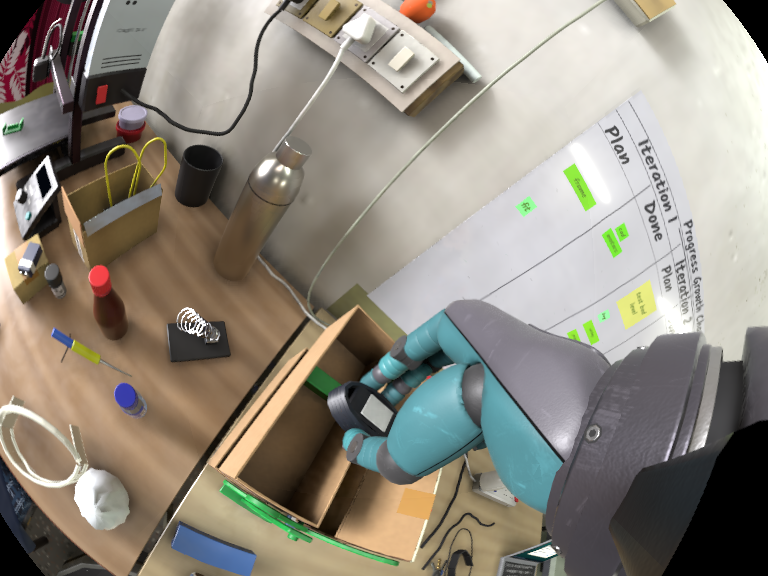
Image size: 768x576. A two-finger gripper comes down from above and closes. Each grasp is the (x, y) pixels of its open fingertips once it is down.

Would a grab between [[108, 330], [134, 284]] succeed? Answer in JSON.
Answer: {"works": false, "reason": "misses"}

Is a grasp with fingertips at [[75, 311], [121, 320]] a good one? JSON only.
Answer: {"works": false, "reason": "misses"}

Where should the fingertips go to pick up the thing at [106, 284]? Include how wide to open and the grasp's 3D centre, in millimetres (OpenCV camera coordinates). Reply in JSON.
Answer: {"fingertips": [[87, 302], [120, 288]], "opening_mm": 48, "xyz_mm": [-315, 8, 184]}

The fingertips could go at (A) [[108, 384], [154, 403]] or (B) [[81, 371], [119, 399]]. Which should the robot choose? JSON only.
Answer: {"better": "A", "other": "finger_hits_object"}

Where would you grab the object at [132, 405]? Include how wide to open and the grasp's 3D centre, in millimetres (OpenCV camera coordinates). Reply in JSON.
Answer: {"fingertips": [[118, 414], [141, 385]], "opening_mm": 47, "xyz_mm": [-284, 125, 184]}

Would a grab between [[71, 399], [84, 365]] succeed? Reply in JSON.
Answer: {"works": false, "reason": "misses"}

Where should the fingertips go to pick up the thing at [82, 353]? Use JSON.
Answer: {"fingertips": [[85, 334], [96, 378]]}

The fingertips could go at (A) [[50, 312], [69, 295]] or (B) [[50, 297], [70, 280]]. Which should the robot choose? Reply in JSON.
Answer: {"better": "B", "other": "misses"}

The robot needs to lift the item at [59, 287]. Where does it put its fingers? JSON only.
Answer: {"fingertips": [[46, 292], [68, 275]]}

